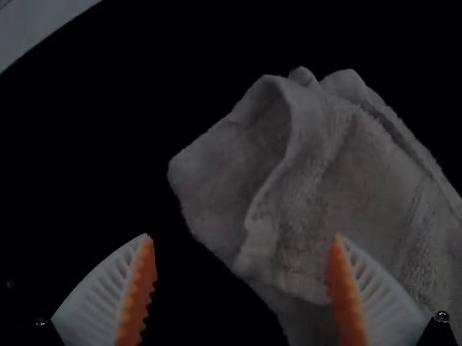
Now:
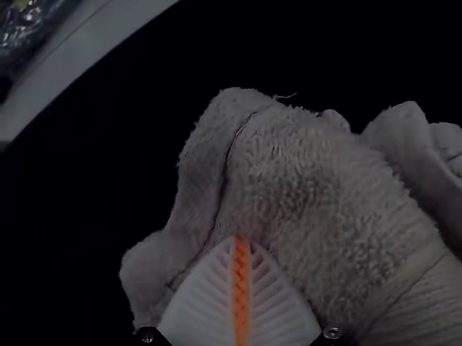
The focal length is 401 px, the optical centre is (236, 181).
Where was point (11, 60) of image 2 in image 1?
out of view
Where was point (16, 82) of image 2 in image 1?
out of view
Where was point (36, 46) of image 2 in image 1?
out of view
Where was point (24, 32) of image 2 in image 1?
out of view
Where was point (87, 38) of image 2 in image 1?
out of view
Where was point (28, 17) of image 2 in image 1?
out of view
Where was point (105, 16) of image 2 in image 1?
out of view
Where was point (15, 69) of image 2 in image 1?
out of view
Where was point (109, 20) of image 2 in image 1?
out of view
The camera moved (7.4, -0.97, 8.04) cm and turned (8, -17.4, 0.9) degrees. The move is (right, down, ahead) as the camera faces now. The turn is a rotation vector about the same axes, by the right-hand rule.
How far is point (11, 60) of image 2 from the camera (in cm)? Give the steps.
Match in image 1: out of view, so can't triangulate
Depth ~ 57.2 cm
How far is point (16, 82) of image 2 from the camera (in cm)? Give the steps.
Match in image 1: out of view, so can't triangulate
Depth ~ 54.3 cm
